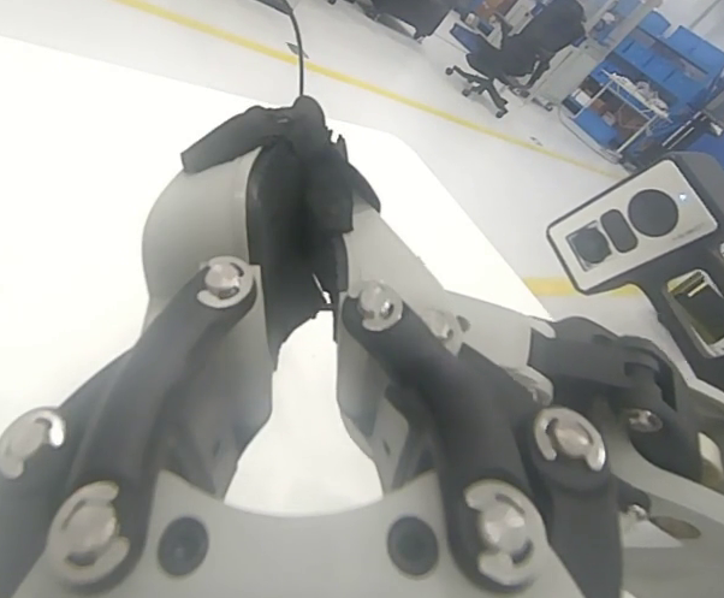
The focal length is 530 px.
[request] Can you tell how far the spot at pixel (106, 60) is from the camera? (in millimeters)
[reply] 1657 millimeters
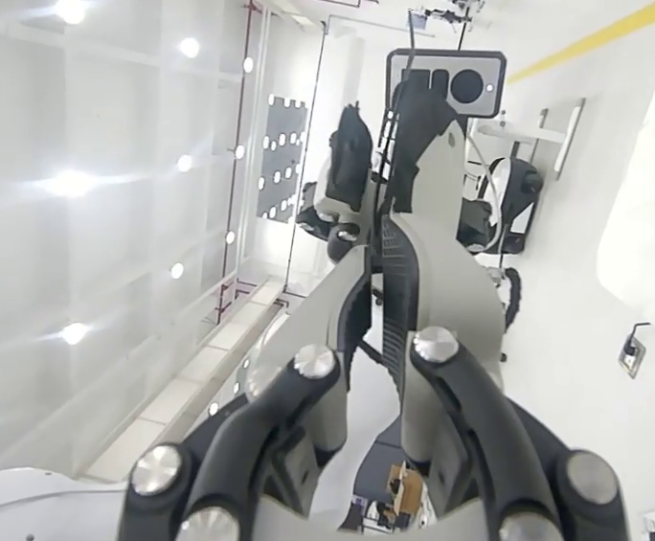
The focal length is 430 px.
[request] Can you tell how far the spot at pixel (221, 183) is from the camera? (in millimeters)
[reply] 7995 millimeters
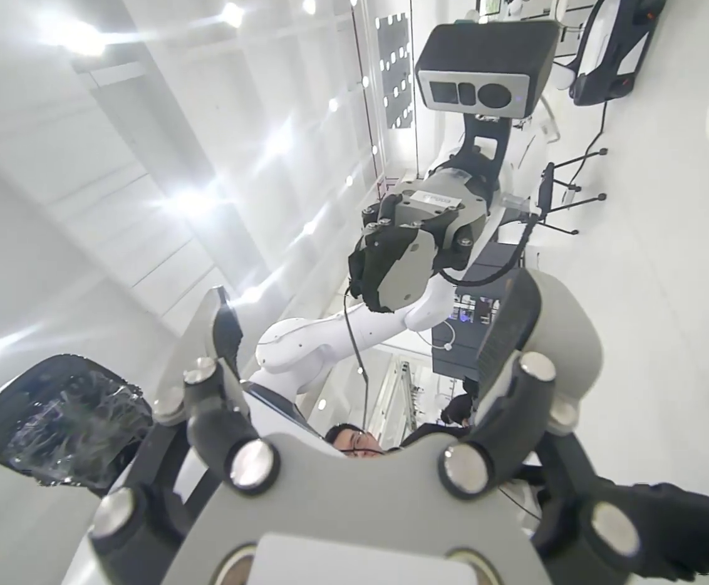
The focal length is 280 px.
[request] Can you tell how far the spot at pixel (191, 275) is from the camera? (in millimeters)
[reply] 5341 millimeters
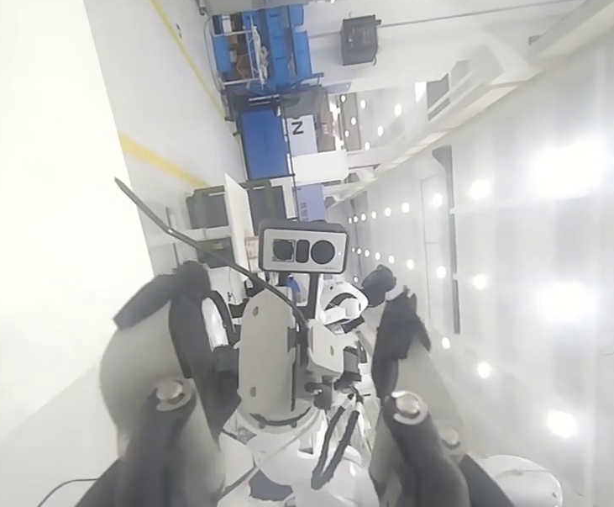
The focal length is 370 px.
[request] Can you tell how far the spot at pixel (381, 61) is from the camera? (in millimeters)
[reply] 7212 millimeters
